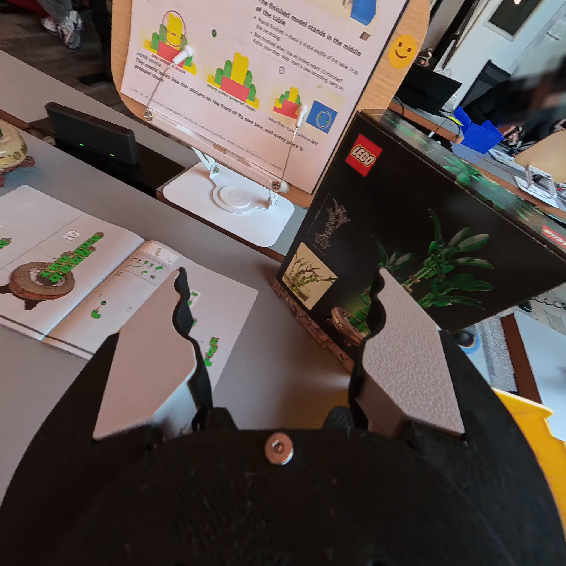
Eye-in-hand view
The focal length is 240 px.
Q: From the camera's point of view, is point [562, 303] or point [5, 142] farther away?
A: point [562, 303]
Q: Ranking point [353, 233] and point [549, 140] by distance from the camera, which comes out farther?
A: point [549, 140]
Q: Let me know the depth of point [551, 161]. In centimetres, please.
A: 121.7 cm
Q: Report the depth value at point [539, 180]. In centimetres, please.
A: 129.9 cm
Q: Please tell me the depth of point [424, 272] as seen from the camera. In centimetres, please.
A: 21.2 cm
